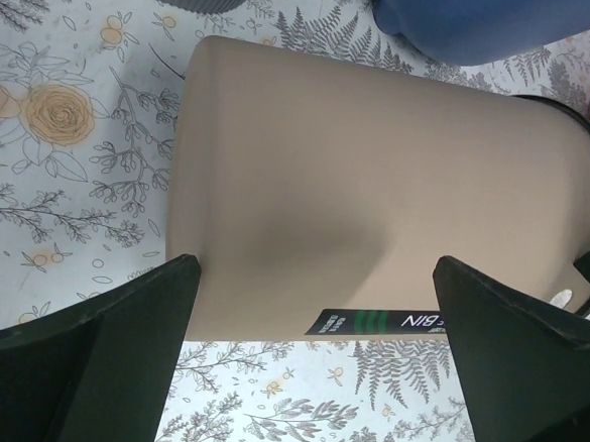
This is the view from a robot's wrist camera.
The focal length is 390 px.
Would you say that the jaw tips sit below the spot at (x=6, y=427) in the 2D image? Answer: no
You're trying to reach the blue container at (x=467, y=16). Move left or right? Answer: right
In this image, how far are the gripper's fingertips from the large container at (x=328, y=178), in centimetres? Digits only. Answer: 3.7
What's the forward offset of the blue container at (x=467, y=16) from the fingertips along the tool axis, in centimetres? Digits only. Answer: 25.5
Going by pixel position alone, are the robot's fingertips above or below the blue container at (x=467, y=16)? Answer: below
